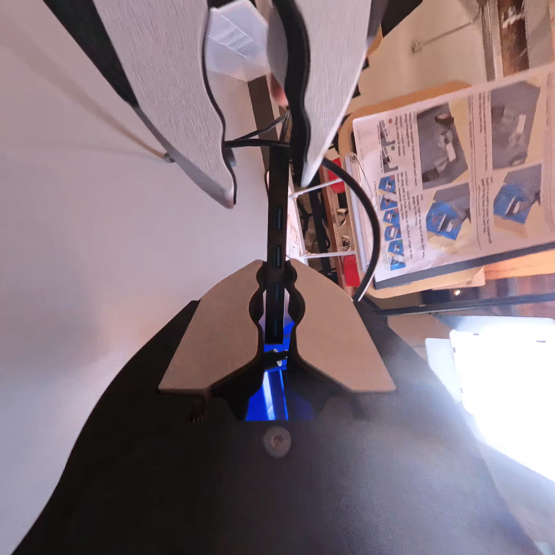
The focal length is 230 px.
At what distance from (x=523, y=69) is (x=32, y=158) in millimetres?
4609

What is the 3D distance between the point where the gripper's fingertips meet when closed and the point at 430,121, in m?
0.431

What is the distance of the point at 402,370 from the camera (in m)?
0.068

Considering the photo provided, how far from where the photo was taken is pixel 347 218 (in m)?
1.970

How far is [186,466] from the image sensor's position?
46 mm

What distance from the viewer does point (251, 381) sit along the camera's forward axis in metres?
0.072

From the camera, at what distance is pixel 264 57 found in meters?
0.318

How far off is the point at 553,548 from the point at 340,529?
524.8 cm

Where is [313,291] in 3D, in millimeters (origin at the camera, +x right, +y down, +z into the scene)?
(16, 6, 101)

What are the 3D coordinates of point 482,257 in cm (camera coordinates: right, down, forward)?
(38.6, -3.8, 43.8)

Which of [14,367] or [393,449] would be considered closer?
[393,449]

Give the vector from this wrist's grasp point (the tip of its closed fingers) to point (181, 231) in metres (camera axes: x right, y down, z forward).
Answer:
(-0.090, -0.035, 0.075)

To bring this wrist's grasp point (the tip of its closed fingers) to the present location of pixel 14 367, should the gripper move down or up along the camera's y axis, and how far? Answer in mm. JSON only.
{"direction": "down", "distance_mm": 50}

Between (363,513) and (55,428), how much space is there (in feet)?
0.500

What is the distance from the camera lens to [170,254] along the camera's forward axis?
20.2cm

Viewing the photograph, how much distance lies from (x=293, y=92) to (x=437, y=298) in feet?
12.073

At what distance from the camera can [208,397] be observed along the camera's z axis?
6.2cm

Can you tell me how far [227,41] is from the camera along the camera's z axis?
24.4cm

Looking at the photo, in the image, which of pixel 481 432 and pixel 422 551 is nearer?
pixel 422 551

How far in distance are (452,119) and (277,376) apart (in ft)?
1.662

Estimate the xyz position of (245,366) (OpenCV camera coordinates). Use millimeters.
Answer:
(-10, 26, 69)

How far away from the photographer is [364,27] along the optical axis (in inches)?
2.93

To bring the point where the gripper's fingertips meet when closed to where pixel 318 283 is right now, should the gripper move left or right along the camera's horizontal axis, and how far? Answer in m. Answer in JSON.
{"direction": "right", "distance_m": 0.019}

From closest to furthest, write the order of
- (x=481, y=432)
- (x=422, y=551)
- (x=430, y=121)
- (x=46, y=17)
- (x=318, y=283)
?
1. (x=422, y=551)
2. (x=318, y=283)
3. (x=46, y=17)
4. (x=430, y=121)
5. (x=481, y=432)

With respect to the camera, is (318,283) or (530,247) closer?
(318,283)

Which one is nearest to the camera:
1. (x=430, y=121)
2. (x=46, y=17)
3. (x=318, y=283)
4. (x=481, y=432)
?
(x=318, y=283)

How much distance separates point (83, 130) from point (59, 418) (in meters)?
0.172
